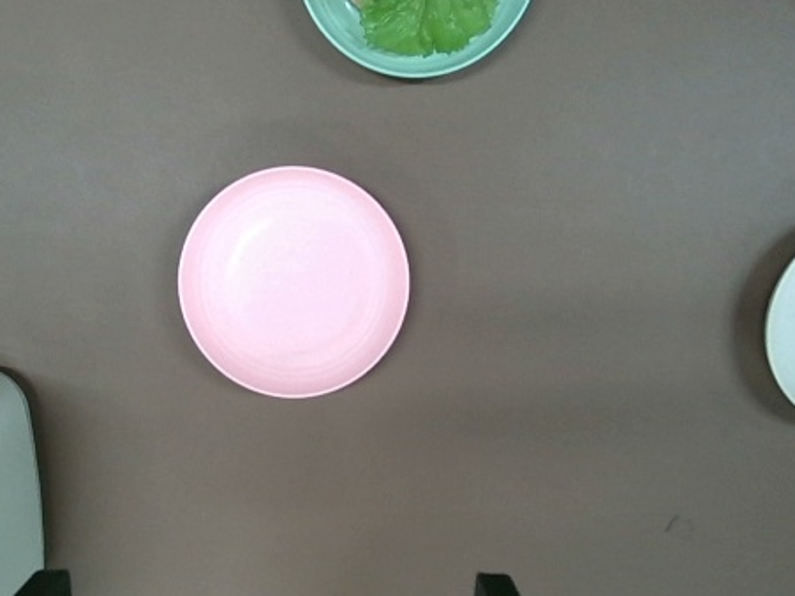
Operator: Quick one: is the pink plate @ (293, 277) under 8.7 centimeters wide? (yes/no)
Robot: No
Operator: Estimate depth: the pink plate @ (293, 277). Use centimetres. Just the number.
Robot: 60.8
